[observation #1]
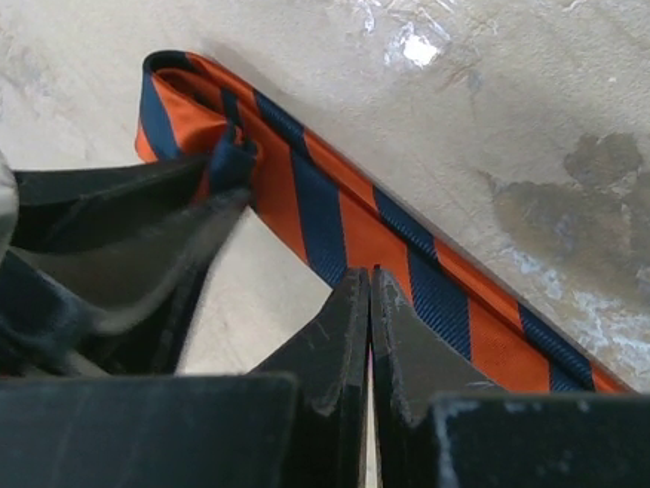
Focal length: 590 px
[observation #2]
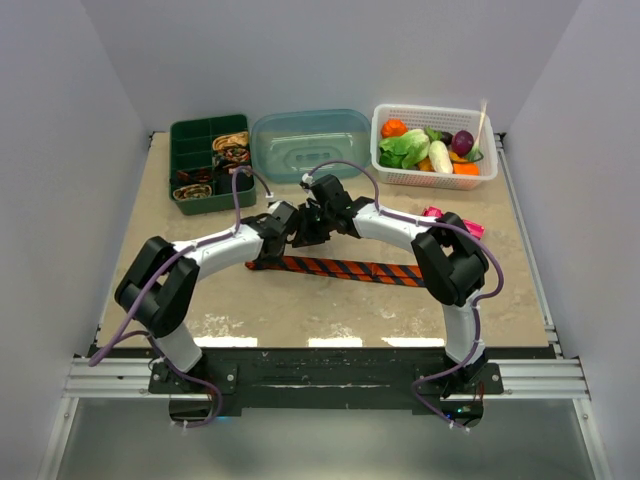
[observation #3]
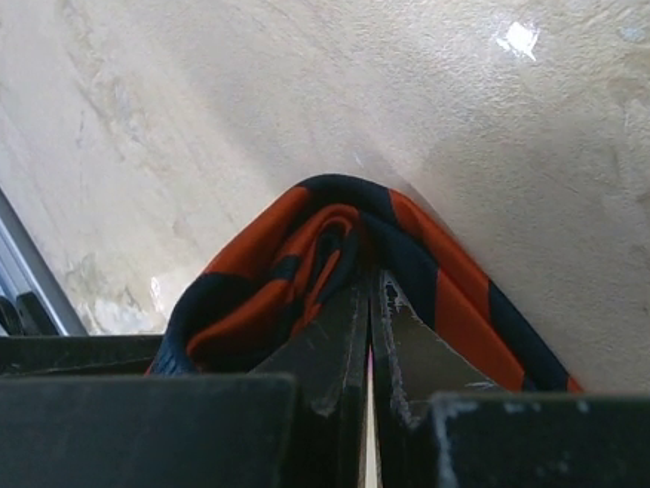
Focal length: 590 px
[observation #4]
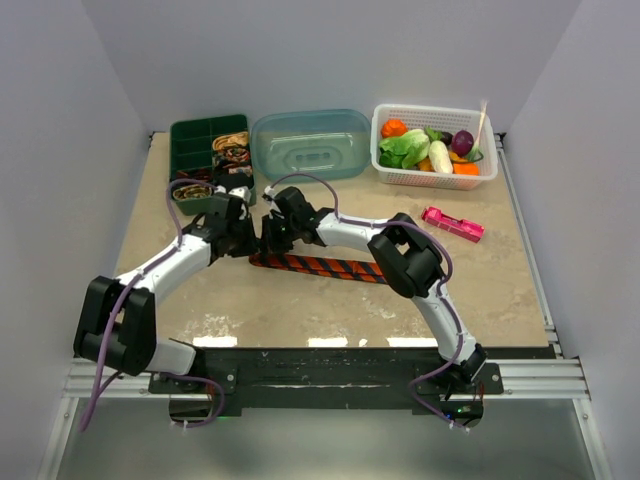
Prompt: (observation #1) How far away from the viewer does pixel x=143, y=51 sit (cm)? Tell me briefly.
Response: 25.4 cm from the camera.

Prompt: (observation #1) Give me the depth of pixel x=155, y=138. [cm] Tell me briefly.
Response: About 21.9 cm from the camera.

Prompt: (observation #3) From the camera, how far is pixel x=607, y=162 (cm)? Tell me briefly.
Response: Its depth is about 10.8 cm.

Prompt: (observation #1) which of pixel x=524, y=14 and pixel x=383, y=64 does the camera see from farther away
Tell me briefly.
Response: The more distant is pixel x=383, y=64.

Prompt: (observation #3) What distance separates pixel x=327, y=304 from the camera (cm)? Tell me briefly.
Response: It's roughly 11.7 cm from the lens.

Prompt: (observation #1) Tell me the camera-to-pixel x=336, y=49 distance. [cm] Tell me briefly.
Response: The depth is 19.1 cm.

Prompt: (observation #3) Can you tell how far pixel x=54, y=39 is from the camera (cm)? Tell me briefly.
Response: I'd estimate 28.5 cm.

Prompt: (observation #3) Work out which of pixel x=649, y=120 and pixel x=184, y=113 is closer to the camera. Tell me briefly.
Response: Pixel x=649, y=120, I think.

